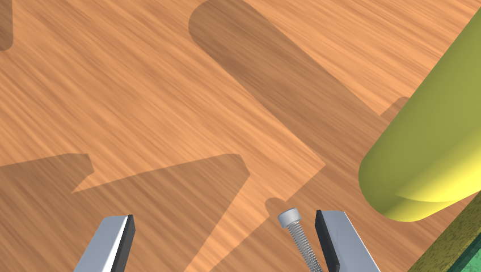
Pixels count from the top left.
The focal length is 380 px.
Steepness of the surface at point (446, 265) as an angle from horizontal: 87°
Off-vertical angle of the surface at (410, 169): 0°
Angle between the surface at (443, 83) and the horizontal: 90°
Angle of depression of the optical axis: 66°
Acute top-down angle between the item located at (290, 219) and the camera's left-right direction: 65°
